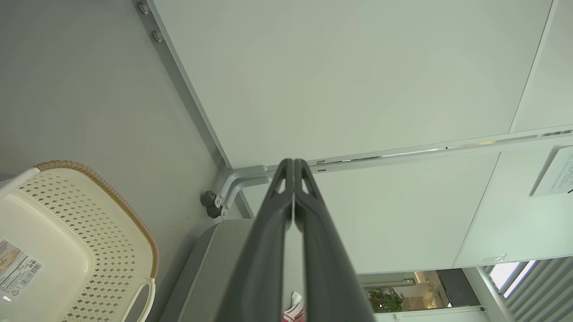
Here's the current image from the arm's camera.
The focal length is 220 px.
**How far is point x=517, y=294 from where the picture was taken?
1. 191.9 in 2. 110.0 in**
2. 110.0 in

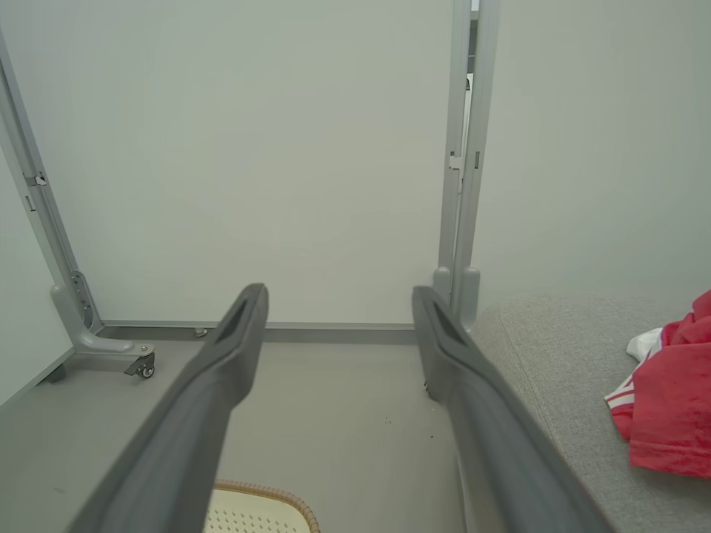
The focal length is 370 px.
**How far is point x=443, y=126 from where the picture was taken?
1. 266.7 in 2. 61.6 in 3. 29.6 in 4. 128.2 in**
3. 29.6 in

